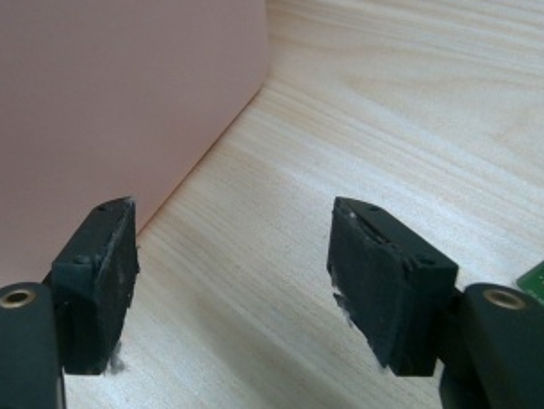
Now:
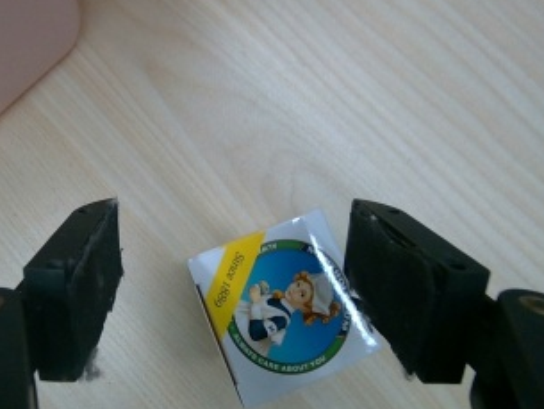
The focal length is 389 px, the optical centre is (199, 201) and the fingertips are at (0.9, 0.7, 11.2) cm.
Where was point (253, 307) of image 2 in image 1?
out of view
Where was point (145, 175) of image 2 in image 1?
[395, 188]
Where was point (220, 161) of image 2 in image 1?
[493, 150]
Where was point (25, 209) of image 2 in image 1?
[249, 258]
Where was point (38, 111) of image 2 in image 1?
[239, 151]
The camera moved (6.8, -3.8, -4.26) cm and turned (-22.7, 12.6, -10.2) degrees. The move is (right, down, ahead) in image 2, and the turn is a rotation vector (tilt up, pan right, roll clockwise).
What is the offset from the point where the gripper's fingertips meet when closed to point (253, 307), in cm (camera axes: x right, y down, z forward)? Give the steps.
Same point in image 1: out of view, so can't triangulate
Depth by eye ≈ 14.7 cm
Right of the camera = (x - centre x) × depth / focal length = (253 - 199) × 14.7 / 389 = 2.0 cm
Down from the camera = (y - centre y) × depth / focal length = (307 - 201) × 14.7 / 389 = 4.0 cm
From the fingertips = (right, down, depth) - fingertips = (2.0, 4.0, 14.7) - (0.9, 0.7, 11.2) = (1.1, 3.3, 3.5) cm
Between the fingers? no
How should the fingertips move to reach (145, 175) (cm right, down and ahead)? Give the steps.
Same point in image 1: (395, 188)
Lens distortion: small
Without the rotation = (395, 188) rotated by (22.7, -12.6, 10.2) degrees = (320, 60)
Disparity in x = 320 - 145 = 175 px
Pixels from centre = 320 - 199 = 121 px
Depth = (focal length × move right - pixels from centre × move ahead) / disparity = (389 × 6.8 - 121 × (-4.26)) / 175 = (2645.2 - (-515.46)) / 175 = 3160.66 / 175 = 18.1 cm
Right of the camera = (x - centre x) × depth / focal length = (145 - 199) × 18.1 / 389 = -2.5 cm
Down from the camera = (y - centre y) × depth / focal length = (175 - 201) × 18.1 / 389 = -1.2 cm
From the fingertips = (right, down, depth) - fingertips = (-2.5, -1.2, 18.1) - (0.9, 0.7, 11.2) = (-3.4, -1.9, 6.9) cm
Between the fingers? no
